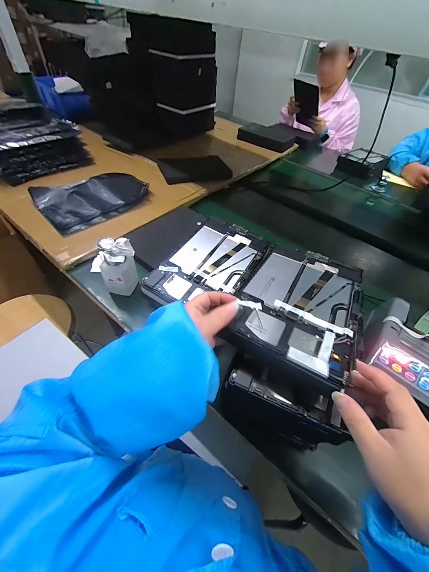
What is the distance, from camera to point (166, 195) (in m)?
0.738

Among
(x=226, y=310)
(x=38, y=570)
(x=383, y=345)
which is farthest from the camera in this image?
(x=383, y=345)

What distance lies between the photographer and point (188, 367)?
22.5 cm

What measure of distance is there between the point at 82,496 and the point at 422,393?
39.1cm

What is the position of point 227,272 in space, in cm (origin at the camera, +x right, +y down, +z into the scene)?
(2.4, -2.5, 44.2)

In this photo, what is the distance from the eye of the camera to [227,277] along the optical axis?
17.13 inches

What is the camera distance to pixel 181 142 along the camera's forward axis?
3.821 ft

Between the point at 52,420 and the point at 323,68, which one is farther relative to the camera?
the point at 323,68

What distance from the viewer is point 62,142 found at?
74.4cm

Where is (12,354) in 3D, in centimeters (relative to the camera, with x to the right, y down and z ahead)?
(-49.5, 16.8, 57.5)

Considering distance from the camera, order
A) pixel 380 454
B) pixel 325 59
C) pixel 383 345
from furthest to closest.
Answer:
1. pixel 325 59
2. pixel 383 345
3. pixel 380 454

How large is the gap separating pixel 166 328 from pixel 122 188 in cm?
65.7

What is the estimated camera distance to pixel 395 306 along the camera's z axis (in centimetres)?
39.1

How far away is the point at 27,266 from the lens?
1.042m

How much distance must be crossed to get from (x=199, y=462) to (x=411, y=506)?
0.989 feet

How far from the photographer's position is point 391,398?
20.0 cm

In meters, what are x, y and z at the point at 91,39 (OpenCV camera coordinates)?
(-0.590, -1.184, 1.126)

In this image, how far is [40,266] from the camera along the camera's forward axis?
3.578ft

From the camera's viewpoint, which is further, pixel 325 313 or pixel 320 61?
pixel 320 61

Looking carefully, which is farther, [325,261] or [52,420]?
[325,261]

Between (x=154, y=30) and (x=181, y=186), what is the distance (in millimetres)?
651

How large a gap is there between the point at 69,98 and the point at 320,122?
1208mm

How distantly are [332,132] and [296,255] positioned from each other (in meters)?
1.288
